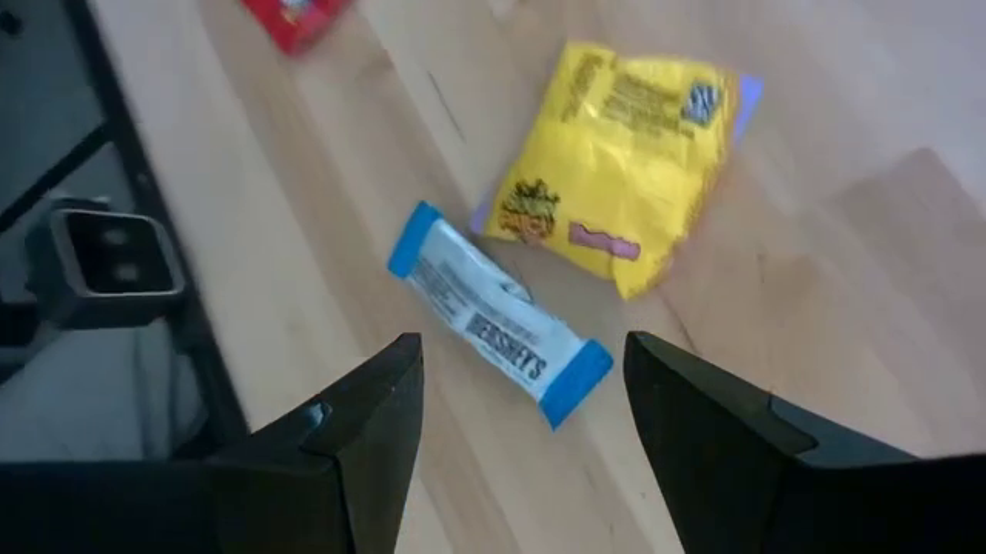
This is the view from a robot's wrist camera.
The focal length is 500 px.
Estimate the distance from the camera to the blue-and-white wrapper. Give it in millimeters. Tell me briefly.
The depth is 172 mm.
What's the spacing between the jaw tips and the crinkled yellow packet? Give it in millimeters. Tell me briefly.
Approximately 65 mm.
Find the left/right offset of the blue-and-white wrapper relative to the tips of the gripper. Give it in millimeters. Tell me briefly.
Around 9 mm left.
